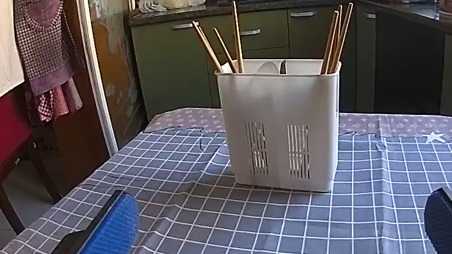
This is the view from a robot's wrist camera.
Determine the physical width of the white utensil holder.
Approx. 0.137 m
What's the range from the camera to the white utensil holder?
Approx. 0.411 m
